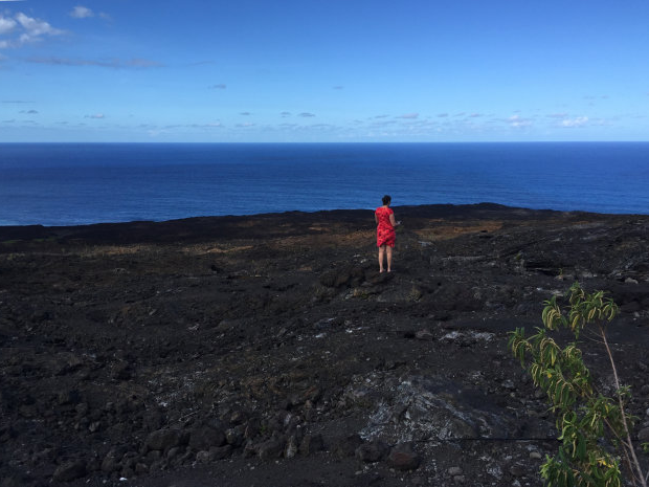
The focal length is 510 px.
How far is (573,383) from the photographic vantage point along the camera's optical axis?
3.74m

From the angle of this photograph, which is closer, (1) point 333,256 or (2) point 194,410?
(2) point 194,410

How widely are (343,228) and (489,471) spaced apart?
32.4m

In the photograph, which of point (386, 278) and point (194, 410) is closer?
point (194, 410)

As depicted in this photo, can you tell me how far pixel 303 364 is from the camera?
9452 millimetres

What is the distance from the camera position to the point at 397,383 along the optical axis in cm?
818

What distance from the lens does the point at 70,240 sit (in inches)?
1458

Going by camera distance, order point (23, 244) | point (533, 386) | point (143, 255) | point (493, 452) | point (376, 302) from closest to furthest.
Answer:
point (493, 452)
point (533, 386)
point (376, 302)
point (143, 255)
point (23, 244)

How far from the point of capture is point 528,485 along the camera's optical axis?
18.8 ft

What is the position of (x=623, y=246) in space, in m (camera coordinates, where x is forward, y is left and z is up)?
(17.01, -10.02, -0.11)

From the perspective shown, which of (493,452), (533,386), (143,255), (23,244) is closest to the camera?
(493,452)

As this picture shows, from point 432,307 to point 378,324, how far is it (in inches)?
71.7

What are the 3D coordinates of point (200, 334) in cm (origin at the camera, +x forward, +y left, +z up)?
(1263, 310, -227)

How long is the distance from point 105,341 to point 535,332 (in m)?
9.99

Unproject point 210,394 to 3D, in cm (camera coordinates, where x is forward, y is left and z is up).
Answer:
(906, 203, -270)

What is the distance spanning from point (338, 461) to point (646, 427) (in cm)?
408

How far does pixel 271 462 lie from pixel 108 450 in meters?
2.58

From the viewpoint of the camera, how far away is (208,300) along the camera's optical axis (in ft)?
48.6

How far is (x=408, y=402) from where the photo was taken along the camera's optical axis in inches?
295

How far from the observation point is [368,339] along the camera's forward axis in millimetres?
10158

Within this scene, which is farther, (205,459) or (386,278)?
(386,278)

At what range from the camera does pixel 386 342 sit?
991 cm

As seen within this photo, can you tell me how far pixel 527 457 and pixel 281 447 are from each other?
10.3 feet
